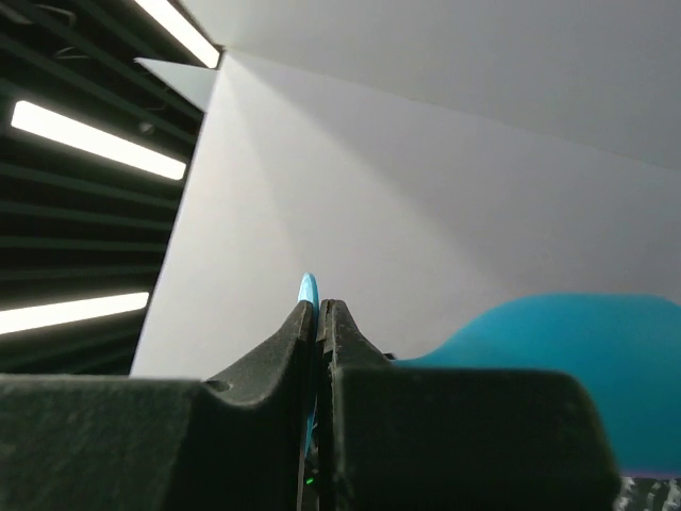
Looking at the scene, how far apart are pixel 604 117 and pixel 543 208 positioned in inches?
6.79

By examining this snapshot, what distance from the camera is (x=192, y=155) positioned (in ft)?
9.431

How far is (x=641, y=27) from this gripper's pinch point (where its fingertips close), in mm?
472

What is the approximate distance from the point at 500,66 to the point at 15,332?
2398 mm

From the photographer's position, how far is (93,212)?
85.99 inches

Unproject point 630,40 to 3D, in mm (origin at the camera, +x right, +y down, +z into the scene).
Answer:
(303, -229, 434)

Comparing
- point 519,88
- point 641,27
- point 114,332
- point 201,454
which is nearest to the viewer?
point 201,454

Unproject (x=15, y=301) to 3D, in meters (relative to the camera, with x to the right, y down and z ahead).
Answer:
(-1.565, 0.203, 1.986)

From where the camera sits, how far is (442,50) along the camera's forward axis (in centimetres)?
58.8

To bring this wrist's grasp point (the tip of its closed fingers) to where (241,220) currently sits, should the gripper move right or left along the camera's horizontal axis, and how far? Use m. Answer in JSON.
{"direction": "left", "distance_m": 0.194}

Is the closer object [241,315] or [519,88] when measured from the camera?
[519,88]

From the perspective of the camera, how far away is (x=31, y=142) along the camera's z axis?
1.728 meters

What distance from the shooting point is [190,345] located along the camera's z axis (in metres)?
0.871

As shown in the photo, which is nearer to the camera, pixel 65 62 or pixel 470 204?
pixel 470 204

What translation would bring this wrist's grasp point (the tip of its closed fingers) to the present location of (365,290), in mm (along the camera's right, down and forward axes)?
(54, 41, 644)

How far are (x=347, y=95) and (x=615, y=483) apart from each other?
829 millimetres

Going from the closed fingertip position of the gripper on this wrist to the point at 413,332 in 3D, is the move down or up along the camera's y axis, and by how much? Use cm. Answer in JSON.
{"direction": "down", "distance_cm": 11.9}

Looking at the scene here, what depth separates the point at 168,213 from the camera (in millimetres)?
2837

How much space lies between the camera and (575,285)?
0.719 m

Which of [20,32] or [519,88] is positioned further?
[20,32]

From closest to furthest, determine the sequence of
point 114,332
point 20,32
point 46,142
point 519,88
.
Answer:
point 519,88, point 20,32, point 46,142, point 114,332

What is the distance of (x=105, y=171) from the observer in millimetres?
2227

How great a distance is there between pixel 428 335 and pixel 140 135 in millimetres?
2255

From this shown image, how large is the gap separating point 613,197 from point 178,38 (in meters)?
2.376

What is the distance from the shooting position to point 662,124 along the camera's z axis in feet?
1.856

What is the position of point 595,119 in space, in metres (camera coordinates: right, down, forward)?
(0.381, -0.209, 0.621)

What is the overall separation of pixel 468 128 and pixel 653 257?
37.9 centimetres
